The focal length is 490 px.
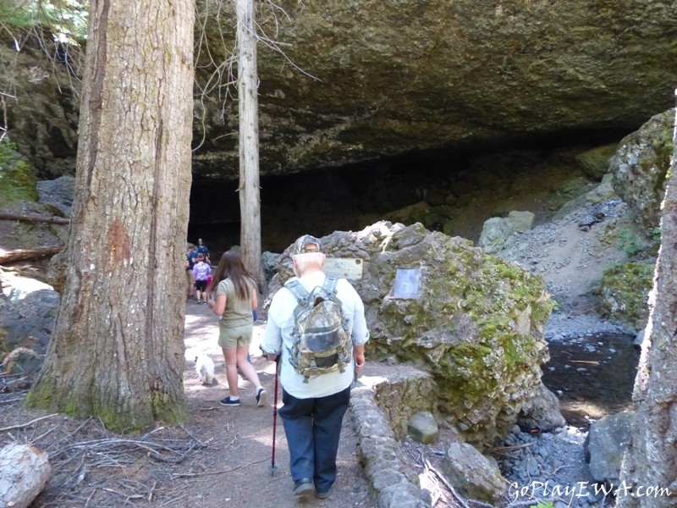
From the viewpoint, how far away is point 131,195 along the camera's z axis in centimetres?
339

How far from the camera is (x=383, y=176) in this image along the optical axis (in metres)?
20.8

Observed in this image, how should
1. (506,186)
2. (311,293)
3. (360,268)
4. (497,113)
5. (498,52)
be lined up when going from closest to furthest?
(311,293) → (360,268) → (498,52) → (497,113) → (506,186)

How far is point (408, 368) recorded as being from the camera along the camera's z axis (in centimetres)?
500

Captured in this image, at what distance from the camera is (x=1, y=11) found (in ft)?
17.2

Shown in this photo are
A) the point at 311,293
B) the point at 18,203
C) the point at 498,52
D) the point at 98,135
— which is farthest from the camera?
the point at 498,52

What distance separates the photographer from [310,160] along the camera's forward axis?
16281mm

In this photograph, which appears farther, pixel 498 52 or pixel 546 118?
pixel 546 118

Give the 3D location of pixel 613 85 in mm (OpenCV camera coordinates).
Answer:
(7190, -4398, 12867)

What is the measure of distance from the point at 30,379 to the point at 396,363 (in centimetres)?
339

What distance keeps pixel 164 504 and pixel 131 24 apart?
3.08 m

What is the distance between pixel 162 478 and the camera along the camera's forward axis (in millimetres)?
3021

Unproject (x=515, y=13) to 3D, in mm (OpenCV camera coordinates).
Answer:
(3774, -5125, 10461)

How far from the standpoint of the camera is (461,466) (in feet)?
12.4

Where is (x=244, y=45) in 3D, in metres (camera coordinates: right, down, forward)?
(-1.65, -3.69, 8.69)

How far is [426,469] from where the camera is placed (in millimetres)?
3693

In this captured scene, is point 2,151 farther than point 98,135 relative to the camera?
Yes

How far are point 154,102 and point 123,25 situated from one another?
1.77 feet

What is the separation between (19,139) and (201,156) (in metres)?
5.16

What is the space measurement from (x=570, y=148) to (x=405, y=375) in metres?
15.3

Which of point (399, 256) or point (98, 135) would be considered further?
point (399, 256)

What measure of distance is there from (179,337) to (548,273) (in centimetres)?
1126

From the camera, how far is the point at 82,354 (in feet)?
11.1
